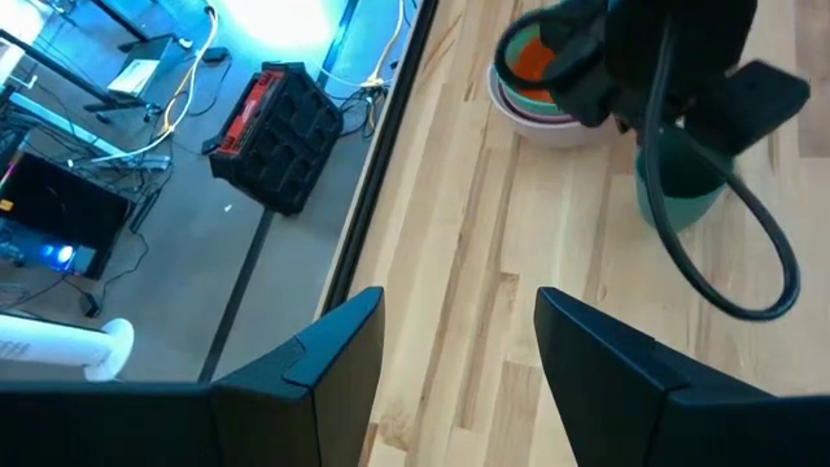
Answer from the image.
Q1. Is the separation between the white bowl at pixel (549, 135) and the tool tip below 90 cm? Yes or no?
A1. yes

